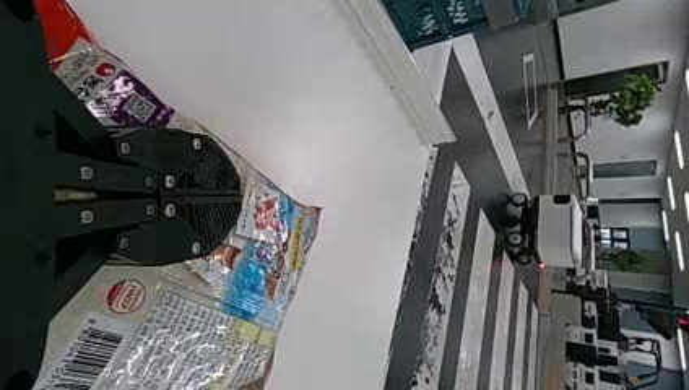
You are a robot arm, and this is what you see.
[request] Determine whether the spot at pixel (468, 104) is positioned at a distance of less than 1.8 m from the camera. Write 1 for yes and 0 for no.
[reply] 0
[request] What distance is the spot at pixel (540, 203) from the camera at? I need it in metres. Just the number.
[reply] 3.98
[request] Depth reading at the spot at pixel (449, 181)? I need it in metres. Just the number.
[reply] 2.67
